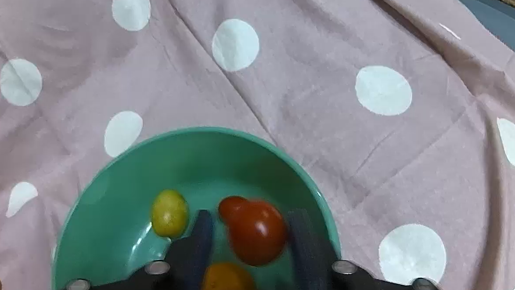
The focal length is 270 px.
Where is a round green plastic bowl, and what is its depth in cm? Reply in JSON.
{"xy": [114, 197], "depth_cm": 20.8}
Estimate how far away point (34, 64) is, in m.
0.26
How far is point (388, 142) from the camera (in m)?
0.25
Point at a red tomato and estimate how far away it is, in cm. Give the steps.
Location: (259, 233)
Edge pixels: (236, 212), (279, 255)
Size in the image = sqrt((279 - 236)**2 + (255 - 212)**2) = 61 px
True size ~ 2.8 cm
Depth = focal length * true size / size in the image = 270 * 2.8 / 61 = 12.4 cm
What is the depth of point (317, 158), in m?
0.27
